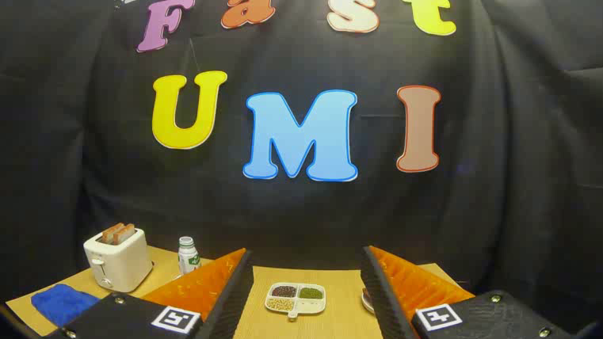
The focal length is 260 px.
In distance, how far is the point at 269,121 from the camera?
0.79 metres

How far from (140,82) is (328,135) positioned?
2.542 ft

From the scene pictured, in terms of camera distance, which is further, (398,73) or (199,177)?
(199,177)

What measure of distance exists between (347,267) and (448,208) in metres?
0.39

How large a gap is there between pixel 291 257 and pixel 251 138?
456mm

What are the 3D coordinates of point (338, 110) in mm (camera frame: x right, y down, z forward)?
(113, -204, 762)

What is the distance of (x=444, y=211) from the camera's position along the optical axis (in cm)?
74.3

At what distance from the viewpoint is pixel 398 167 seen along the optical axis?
2.468ft

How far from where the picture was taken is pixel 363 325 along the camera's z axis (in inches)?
19.25

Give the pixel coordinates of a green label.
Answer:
(188, 253)

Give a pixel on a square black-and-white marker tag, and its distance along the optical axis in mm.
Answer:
(175,319), 68 mm

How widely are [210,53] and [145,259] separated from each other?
81.3 cm

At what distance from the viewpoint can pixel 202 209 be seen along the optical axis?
82.5 cm

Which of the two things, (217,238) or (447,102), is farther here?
(217,238)

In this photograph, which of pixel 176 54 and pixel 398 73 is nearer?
pixel 398 73

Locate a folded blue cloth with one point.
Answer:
(63,304)

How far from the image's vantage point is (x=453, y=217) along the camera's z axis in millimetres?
734

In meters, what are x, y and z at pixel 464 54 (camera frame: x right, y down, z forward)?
(0.581, -0.458, 0.702)

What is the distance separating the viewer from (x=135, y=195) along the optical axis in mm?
854

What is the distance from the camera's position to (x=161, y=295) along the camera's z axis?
0.294 feet
